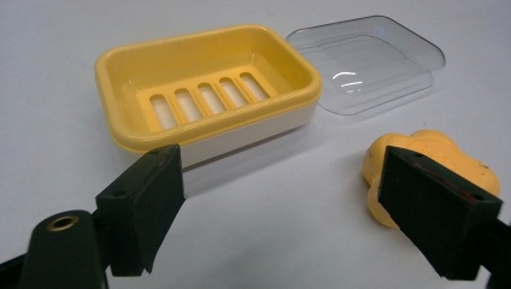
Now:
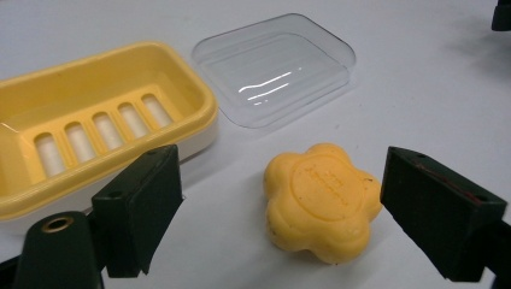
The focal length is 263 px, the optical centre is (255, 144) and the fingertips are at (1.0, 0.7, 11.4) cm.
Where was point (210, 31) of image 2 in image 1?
[294, 27]
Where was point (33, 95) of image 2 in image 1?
[155, 59]
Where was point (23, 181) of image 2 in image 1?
[144, 129]
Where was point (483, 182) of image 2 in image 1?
out of view
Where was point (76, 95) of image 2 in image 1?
[187, 65]
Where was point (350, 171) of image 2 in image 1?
[462, 156]
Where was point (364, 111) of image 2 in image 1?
[451, 112]
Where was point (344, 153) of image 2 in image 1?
[452, 140]
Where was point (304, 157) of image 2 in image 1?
[413, 138]
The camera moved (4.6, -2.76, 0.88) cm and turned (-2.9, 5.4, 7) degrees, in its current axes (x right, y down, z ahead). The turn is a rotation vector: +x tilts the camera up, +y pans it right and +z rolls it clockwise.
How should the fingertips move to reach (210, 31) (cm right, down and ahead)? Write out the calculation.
Same point in image 1: (294, 27)
Lens distortion: small
With the camera's turn undone = (294, 27) rotated by (2.9, -5.4, -7) degrees = (254, 9)
Shift in x = 254 - 210 = 44 px
Pixels from centre = 254 - 255 = -1 px
Depth = (focal length × move right - pixels from centre × move ahead) / shift = (263 × 4.6 - (-1) × 0.88) / 44 = (1209.8 - (-0.88)) / 44 = 1210.68 / 44 = 27.5 cm
Right of the camera = (x - centre x) × depth / focal length = (210 - 255) × 27.5 / 263 = -4.7 cm
Down from the camera = (y - centre y) × depth / focal length = (31 - 144) × 27.5 / 263 = -11.8 cm
Offset = (right, down, depth) - fingertips = (-4.7, -11.8, 27.5) - (1.0, 0.7, 11.4) = (-5.7, -12.5, 16.1) cm
Would closing now pinch that exact spot? no
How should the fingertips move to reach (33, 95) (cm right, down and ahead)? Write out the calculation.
Same point in image 1: (155, 59)
Lens distortion: small
With the camera's turn undone = (155, 59) rotated by (2.9, -5.4, -7) degrees = (112, 55)
Shift in x = 112 - 33 = 79 px
Pixels from centre = 112 - 255 = -143 px
Depth = (focal length × move right - pixels from centre × move ahead) / shift = (263 × 4.6 - (-143) × 0.88) / 79 = (1209.8 - (-125.84)) / 79 = 1335.64 / 79 = 16.9 cm
Right of the camera ≈ -14.5 cm
Down from the camera ≈ -3.2 cm
Offset = (right, down, depth) - fingertips = (-14.5, -3.2, 16.9) - (1.0, 0.7, 11.4) = (-15.5, -3.9, 5.5) cm
Would closing now pinch that exact spot? no
